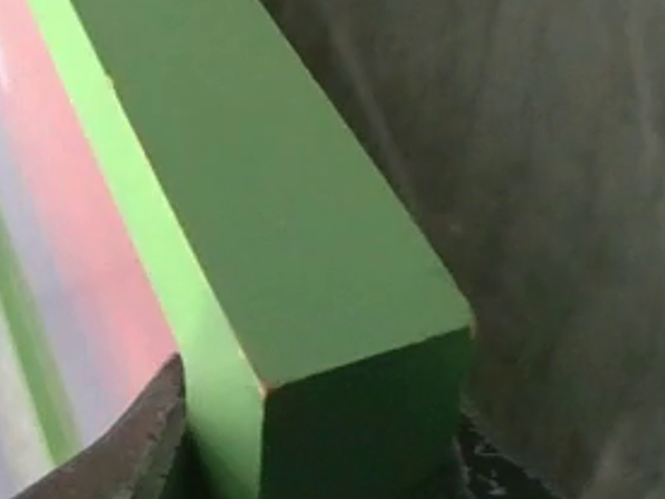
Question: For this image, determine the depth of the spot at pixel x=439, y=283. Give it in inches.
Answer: approx. 3.8 inches

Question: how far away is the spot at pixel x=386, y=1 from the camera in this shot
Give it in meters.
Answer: approx. 0.185 meters

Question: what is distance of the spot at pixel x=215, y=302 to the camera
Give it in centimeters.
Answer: approx. 9.6 centimeters

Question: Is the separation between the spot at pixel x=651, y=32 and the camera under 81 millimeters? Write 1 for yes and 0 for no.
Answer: 0

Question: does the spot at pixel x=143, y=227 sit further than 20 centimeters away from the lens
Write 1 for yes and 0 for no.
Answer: 0

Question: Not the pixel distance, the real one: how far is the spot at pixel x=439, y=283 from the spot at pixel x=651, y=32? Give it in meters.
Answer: approx. 0.054 meters

